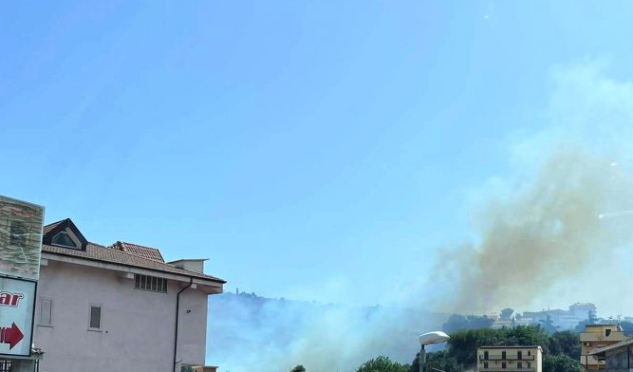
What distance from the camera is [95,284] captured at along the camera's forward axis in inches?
1311

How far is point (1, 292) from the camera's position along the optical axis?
1499 cm

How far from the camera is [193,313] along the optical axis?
122 ft

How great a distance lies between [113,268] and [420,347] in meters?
21.5

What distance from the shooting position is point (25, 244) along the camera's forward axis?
1551cm

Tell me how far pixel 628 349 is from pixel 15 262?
47445 millimetres

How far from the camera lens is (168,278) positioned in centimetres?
3597

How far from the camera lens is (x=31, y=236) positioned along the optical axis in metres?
15.7

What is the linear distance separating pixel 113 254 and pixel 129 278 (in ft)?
6.46

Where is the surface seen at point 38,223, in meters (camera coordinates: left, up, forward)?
(5.17, -0.71, 15.97)

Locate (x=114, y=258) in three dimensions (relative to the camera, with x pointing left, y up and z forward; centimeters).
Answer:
(817, -296, 3442)

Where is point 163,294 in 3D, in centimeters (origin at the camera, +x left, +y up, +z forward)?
(648, -464, 3593)

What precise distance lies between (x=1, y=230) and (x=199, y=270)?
25.6 metres

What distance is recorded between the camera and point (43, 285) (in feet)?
103

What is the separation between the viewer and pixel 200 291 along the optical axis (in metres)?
37.8

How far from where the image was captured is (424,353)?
47.1ft

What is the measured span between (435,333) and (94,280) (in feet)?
73.8

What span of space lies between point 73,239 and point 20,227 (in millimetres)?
18948
